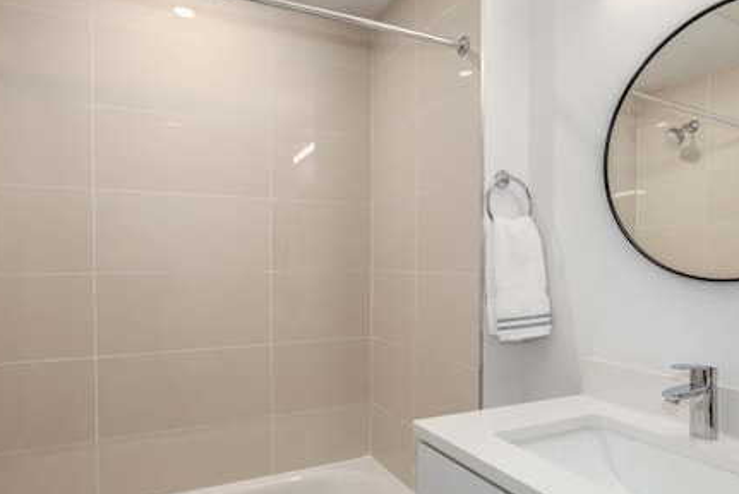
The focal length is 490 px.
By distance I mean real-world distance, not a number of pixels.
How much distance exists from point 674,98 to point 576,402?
781 millimetres

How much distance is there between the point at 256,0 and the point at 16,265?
1.16 meters

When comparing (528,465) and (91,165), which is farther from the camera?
(91,165)

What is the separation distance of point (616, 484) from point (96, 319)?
5.68 feet

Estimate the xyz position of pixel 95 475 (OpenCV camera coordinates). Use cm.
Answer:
(-97, 83, 180)

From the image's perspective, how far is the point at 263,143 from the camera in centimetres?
207

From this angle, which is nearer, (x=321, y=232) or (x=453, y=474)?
(x=453, y=474)

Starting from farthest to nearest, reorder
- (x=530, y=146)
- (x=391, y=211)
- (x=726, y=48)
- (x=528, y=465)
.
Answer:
(x=391, y=211), (x=530, y=146), (x=726, y=48), (x=528, y=465)

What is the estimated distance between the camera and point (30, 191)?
69.7 inches

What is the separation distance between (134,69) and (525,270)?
1545 mm

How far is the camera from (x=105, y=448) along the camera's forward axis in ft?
5.95

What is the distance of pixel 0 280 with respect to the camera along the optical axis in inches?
68.0

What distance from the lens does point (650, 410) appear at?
110cm

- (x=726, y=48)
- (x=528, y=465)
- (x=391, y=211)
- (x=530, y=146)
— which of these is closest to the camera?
(x=528, y=465)

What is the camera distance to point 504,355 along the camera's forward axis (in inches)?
59.6

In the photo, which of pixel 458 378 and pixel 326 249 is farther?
pixel 326 249

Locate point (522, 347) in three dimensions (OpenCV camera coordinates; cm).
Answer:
(50, 33, 153)

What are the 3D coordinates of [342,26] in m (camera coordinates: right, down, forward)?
(-0.10, -0.93, 2.21)

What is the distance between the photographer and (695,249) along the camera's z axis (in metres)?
1.05

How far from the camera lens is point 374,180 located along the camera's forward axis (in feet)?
7.23

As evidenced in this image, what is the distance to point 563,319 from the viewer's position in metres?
1.39

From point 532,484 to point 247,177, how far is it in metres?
1.62

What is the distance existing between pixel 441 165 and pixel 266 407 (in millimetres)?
1200
